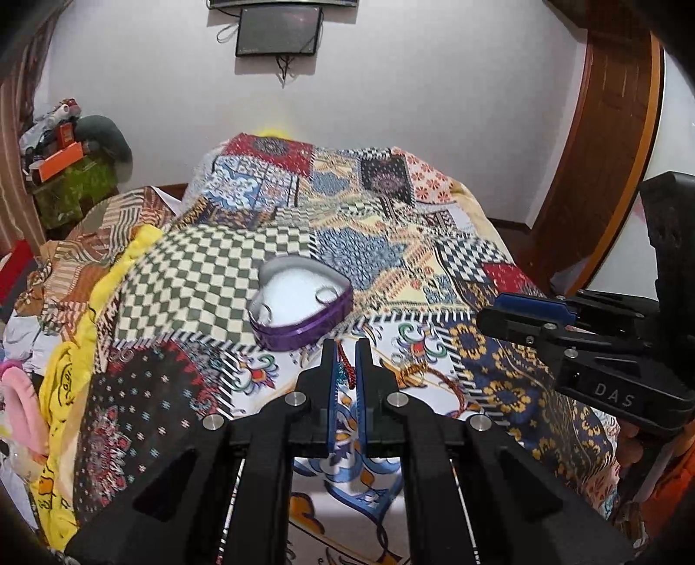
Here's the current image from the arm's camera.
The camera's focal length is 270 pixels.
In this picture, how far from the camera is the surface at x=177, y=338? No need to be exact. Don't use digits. Twenty centimetres.
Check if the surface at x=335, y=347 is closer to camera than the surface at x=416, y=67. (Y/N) Y.
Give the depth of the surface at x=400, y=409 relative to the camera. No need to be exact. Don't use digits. Seven centimetres.
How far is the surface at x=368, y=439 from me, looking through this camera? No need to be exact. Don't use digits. Seven centimetres.
